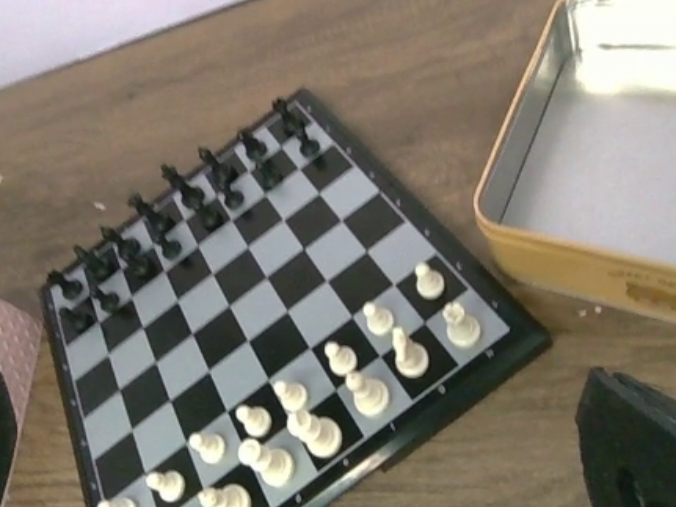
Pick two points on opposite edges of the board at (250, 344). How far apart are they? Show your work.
Actual size ≈ 27.9 cm
Edge pixels: (78, 471), (428, 214)
Size in pixels = √((428 - 78)² + (471 - 214)²) = 434 px
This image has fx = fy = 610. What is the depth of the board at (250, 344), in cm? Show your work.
Depth = focal length × actual size / size in pixels = 610 × 27.9 / 434 = 39.2 cm
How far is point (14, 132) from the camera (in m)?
0.722
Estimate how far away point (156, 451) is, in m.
0.375
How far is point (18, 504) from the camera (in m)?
0.417
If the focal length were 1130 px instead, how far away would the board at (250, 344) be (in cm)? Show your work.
Depth = focal length × actual size / size in pixels = 1130 × 27.9 / 434 = 72.6 cm
